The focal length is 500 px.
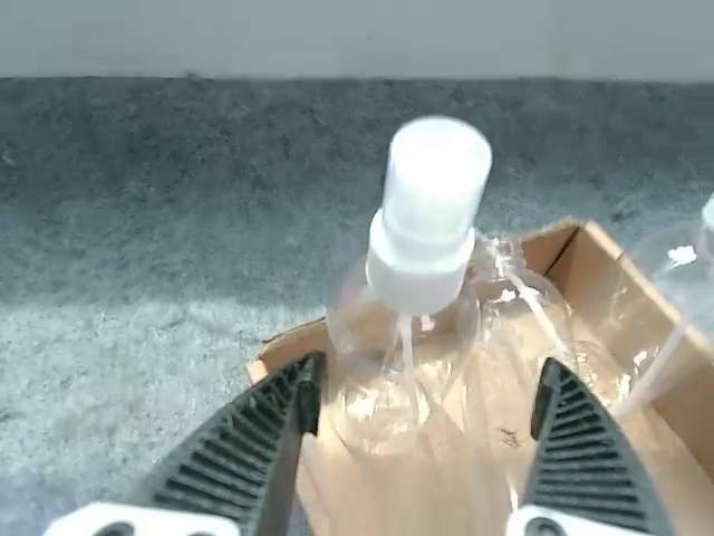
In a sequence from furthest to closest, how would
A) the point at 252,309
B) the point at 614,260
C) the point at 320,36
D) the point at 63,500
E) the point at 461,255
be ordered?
the point at 320,36 → the point at 252,309 → the point at 614,260 → the point at 63,500 → the point at 461,255

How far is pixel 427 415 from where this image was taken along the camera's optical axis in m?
0.206

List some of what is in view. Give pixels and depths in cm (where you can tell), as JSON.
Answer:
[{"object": "capped bottle", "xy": [415, 334]}, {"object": "cardboard box", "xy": [595, 276], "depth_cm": 21.9}]

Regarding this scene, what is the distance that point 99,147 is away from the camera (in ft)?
0.922

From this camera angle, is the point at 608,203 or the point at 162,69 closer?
the point at 608,203

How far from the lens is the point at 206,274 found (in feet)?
0.784

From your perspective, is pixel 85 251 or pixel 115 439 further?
pixel 85 251

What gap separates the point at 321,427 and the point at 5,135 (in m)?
0.246

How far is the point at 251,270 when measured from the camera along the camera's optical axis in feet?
0.793

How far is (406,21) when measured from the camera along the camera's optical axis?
306 mm

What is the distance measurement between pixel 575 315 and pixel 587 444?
0.152 metres

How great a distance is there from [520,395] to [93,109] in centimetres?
28.3

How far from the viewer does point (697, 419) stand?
195 millimetres

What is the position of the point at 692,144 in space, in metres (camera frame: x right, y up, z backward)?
(0.201, 0.078, -0.316)

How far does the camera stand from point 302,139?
0.295m

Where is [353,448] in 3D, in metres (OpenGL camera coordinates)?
(-0.007, -0.070, -0.197)

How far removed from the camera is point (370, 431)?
0.201 metres

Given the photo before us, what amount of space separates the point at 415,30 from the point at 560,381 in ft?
0.862
